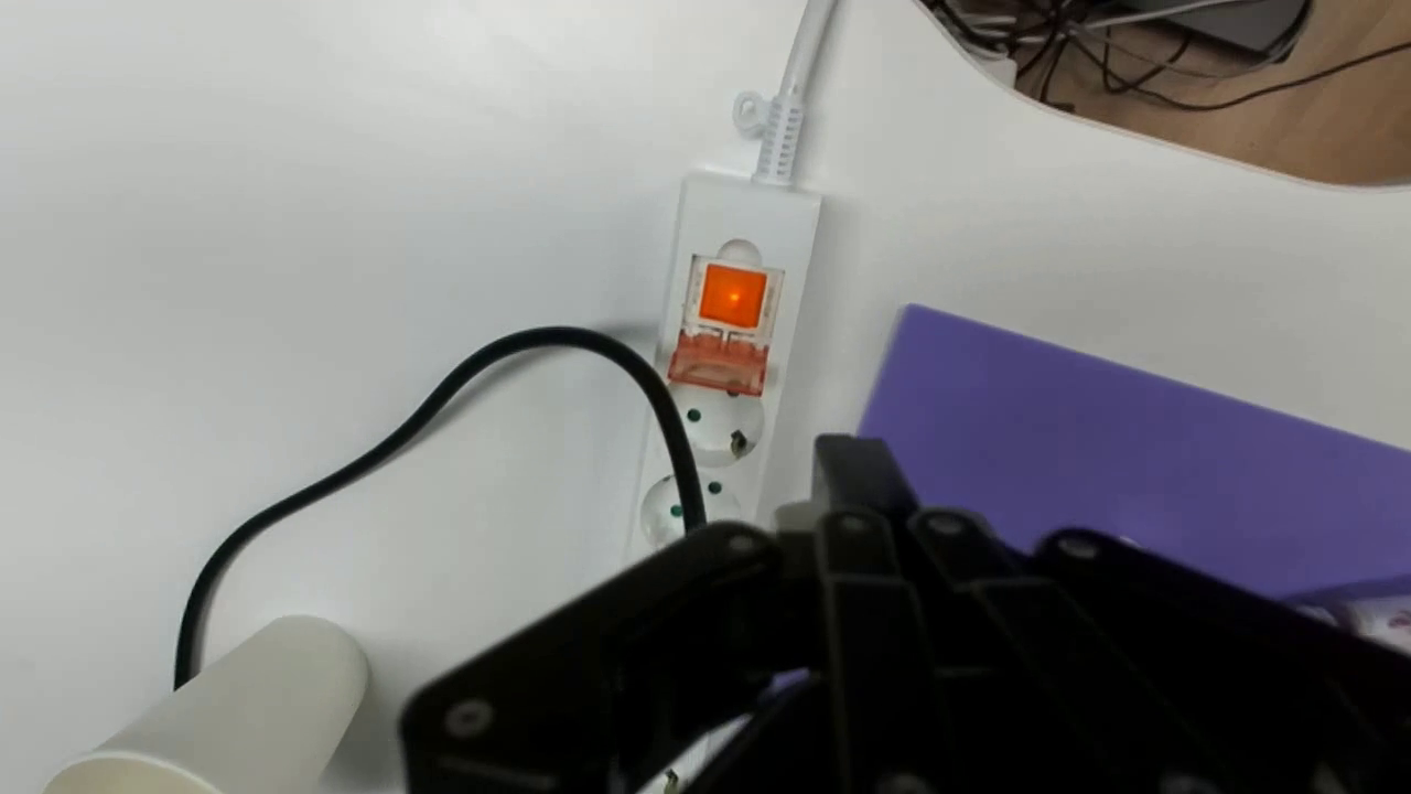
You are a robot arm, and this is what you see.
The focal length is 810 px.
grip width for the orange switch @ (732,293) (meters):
0.023
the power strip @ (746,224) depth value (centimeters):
28.0
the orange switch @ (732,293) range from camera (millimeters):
290
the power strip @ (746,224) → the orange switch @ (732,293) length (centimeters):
2.5
